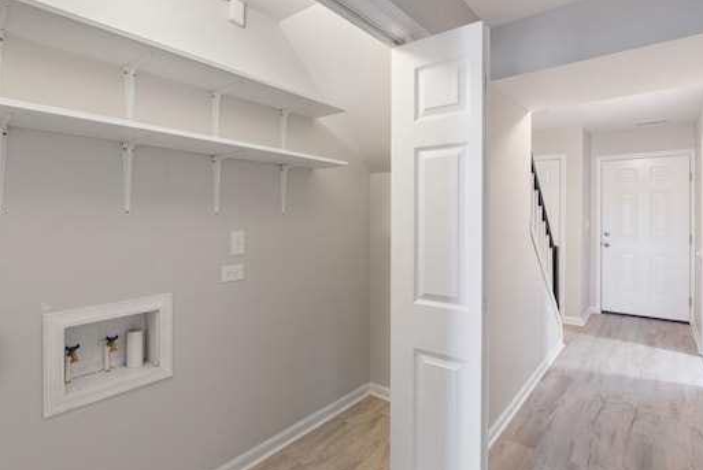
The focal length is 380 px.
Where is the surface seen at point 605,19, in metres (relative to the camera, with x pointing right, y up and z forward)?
(1.25, 1.06, 1.78)

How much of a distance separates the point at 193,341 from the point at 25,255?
0.78 m

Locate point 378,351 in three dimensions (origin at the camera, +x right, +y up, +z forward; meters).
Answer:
(0.22, -0.88, 2.92)

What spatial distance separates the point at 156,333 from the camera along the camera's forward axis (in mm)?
1802

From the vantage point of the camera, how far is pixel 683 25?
158 cm

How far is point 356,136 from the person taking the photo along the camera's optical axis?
258 cm

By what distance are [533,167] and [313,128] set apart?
76.0 inches

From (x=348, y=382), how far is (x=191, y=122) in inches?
79.4

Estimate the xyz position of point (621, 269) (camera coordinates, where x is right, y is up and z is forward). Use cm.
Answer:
(362, -46, 494)

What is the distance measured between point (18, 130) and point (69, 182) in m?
0.23

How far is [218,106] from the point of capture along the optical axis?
1932 millimetres

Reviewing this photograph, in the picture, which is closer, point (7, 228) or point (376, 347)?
point (7, 228)

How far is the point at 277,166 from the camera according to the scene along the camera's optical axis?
2.25 meters

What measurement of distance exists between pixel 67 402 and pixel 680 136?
6.16 m

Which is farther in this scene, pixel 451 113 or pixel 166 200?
pixel 166 200

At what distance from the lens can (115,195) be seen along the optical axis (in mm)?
1645

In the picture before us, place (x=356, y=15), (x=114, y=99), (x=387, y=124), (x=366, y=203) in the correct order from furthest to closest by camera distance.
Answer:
(x=366, y=203) > (x=387, y=124) > (x=114, y=99) > (x=356, y=15)

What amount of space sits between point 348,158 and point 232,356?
1466 millimetres

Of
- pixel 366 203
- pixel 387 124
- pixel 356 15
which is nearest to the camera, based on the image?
pixel 356 15

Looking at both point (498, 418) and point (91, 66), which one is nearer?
point (91, 66)

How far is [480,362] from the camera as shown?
4.53ft

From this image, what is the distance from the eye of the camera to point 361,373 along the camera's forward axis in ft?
9.56

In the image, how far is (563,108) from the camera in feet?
12.8
